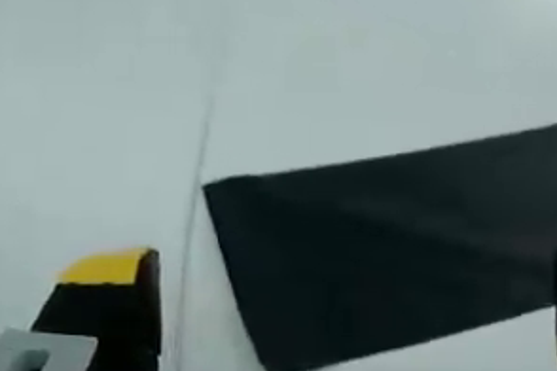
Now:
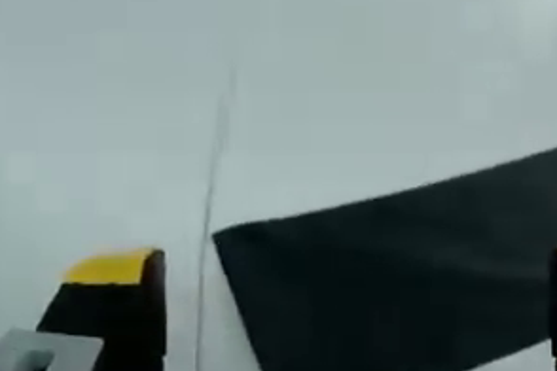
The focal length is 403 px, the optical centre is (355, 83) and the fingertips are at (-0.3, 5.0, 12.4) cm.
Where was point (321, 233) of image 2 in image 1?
[306, 191]
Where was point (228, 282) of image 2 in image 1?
[215, 232]
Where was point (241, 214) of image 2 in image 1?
[231, 168]
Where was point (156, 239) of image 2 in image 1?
[147, 217]
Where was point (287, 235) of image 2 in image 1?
[274, 191]
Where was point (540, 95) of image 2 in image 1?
[530, 79]
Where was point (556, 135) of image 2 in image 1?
[542, 116]
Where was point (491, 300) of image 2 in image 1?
[473, 269]
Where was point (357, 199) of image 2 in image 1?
[342, 161]
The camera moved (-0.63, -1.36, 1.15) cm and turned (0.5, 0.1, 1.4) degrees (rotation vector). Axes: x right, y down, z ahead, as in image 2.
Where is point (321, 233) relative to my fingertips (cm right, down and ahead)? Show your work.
Match in image 1: (306, 191)
Lens distortion: too large to triangulate
Depth ≈ 16.6 cm
Right of the camera ≈ -1.5 cm
Down from the camera ≈ 6.5 cm
Offset = (right, down, depth) - fingertips = (-1.5, 6.5, 16.6) - (-0.3, 5.0, 12.4) = (-1.2, 1.5, 4.2) cm
Would closing now pinch that exact spot? no
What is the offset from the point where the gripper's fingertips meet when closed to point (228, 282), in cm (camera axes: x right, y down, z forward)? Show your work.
Match in image 1: (215, 232)
Lens distortion: too large to triangulate
Depth ≈ 13.8 cm
Right of the camera ≈ -5.0 cm
Down from the camera ≈ 7.8 cm
Offset = (right, down, depth) - fingertips = (-5.0, 7.8, 13.8) - (-0.3, 5.0, 12.4) = (-4.7, 2.8, 1.4) cm
Would closing now pinch that exact spot? no
